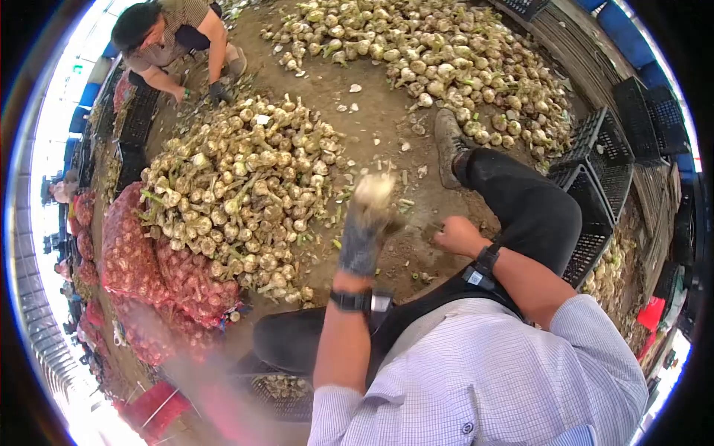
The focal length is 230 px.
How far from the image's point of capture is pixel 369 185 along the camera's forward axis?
0.354m

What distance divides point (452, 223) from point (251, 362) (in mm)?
949

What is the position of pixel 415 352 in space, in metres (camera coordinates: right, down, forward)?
(0.083, 0.182, 0.302)

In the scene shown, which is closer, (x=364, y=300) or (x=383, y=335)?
(x=364, y=300)

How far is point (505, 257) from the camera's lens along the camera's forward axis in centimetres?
35.3

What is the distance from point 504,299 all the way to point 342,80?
2.776ft

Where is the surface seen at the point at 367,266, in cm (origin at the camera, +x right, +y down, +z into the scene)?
(1.2, 5.2, 34.1)

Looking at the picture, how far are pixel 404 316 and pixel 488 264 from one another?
0.634 feet

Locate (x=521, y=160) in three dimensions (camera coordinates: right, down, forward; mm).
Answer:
(570, -252, 627)

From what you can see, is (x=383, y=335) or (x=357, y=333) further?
(x=383, y=335)

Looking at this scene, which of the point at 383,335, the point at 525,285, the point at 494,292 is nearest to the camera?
the point at 525,285

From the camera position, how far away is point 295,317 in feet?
1.472

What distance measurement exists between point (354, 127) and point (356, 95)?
0.433ft

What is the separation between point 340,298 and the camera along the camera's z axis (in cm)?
34.5

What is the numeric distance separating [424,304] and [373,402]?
0.228 meters

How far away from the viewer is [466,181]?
0.589 meters

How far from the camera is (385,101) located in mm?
703

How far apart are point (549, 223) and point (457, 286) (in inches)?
9.22

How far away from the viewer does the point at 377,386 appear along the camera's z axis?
0.270 m

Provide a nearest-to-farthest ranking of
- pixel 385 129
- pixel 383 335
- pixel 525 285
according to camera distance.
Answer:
pixel 525 285 → pixel 383 335 → pixel 385 129

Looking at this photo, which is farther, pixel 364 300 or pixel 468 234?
pixel 468 234

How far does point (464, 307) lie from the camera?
36.6 cm

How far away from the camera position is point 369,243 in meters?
0.319
